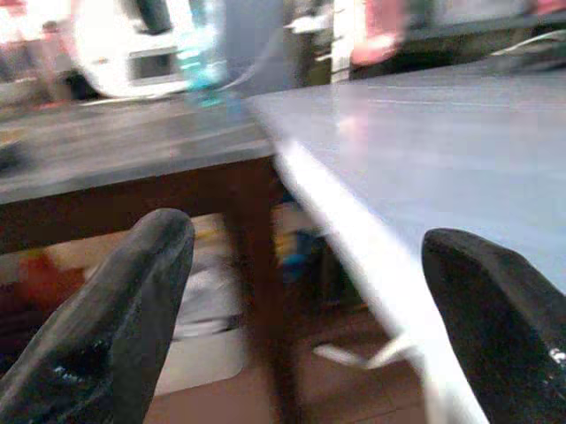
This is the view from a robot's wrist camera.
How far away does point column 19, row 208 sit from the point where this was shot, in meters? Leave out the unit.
0.394

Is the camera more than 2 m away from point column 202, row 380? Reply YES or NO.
NO.

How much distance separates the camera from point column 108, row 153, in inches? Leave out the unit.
18.2

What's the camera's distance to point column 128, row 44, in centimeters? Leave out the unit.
75.4

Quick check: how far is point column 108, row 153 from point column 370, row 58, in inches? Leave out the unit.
19.7

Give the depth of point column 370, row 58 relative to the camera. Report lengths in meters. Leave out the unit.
0.684

